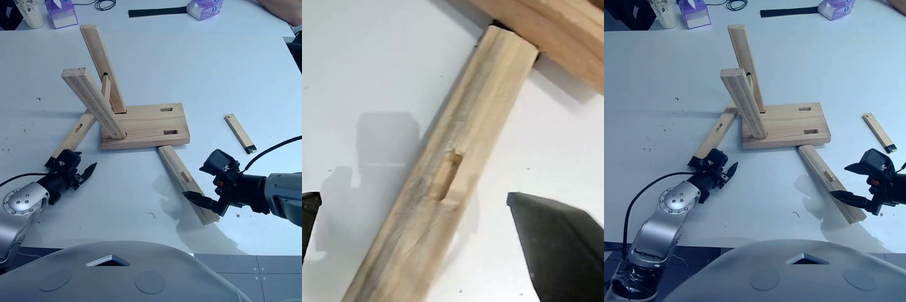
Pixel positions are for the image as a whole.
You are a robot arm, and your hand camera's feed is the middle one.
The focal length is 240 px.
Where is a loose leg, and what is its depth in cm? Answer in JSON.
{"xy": [435, 210], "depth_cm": 12.8}
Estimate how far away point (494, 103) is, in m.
0.143
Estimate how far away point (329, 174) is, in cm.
17.0
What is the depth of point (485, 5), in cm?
15.5
